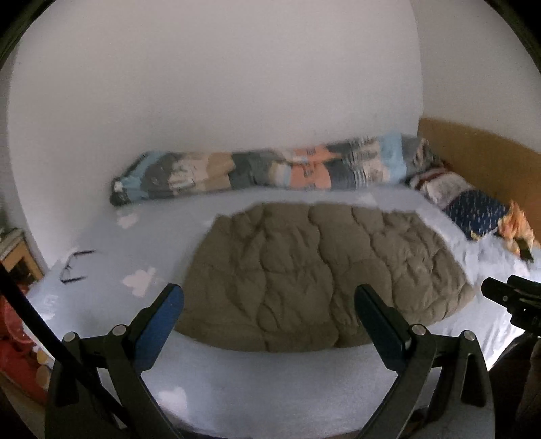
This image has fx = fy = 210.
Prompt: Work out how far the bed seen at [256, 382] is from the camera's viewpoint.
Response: 24 centimetres

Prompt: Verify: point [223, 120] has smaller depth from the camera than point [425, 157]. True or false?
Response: False

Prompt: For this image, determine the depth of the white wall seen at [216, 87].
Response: 109 centimetres

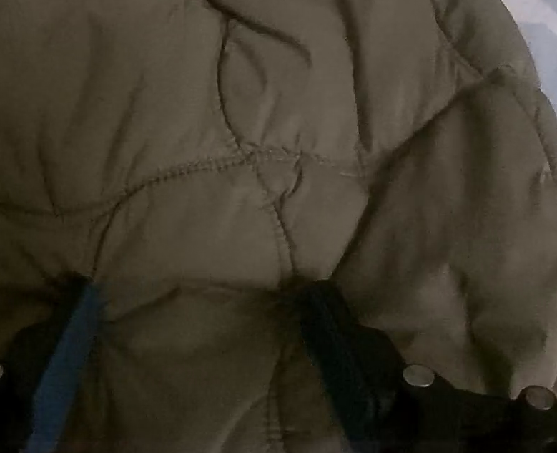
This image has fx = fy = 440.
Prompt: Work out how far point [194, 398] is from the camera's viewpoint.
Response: 10 centimetres

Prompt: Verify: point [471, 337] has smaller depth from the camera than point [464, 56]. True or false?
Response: True

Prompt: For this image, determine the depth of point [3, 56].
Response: 11 centimetres

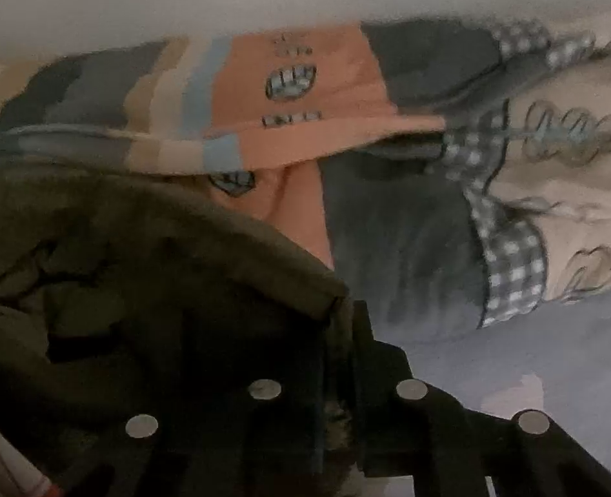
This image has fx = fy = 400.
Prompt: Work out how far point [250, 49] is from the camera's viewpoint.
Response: 40 centimetres

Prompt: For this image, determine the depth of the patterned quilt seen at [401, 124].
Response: 33 centimetres

